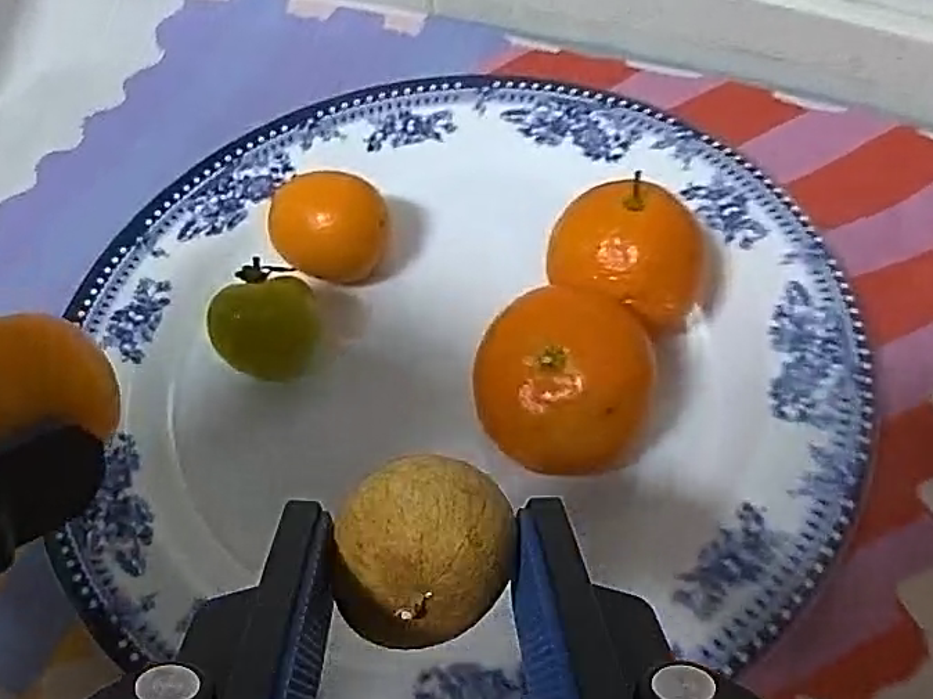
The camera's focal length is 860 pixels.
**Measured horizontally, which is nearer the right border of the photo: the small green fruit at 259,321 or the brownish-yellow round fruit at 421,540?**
The brownish-yellow round fruit

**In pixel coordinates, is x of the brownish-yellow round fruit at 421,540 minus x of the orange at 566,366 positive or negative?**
Negative

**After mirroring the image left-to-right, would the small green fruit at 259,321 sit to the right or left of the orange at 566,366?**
Right

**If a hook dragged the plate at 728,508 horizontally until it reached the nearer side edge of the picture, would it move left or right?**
Right

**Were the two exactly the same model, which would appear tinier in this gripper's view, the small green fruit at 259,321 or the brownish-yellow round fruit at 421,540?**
The small green fruit

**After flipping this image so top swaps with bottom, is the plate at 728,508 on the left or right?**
Right

